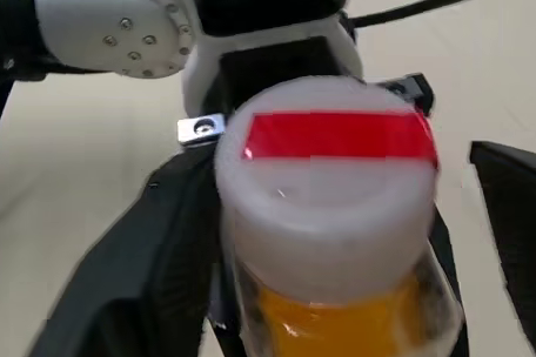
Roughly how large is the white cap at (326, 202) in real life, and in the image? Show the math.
Physical size ≈ 4.1 cm
Edge pixels: (326, 78), (326, 303)
Apparent size = 303 - 78 = 225 px
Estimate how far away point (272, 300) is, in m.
0.082
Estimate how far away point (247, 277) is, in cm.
8.4
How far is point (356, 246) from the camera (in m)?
0.071
